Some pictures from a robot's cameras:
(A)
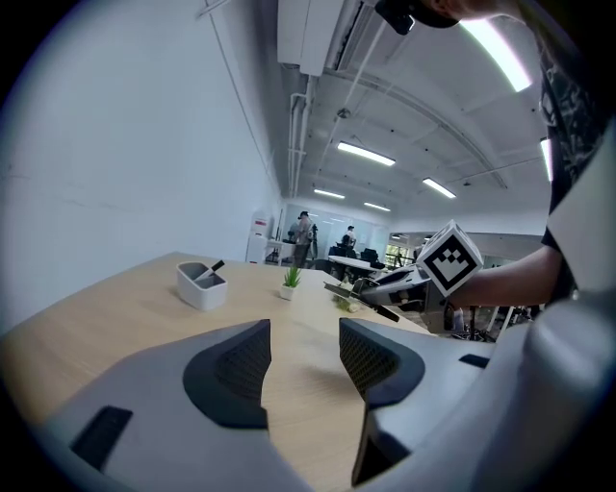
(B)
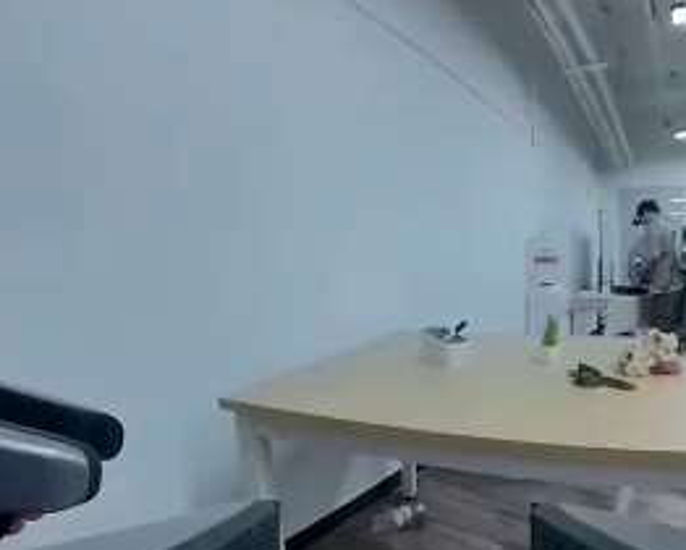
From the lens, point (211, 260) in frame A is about 0.7 m away.
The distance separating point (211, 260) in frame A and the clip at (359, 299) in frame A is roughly 0.8 m.
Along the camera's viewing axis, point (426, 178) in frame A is 2.7 m out.
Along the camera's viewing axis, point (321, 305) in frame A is 0.5 m out.
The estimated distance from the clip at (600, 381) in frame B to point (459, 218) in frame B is 1.6 m.
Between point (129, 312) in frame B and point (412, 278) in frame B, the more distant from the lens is point (412, 278) in frame B.
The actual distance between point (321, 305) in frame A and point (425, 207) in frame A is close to 5.8 m.
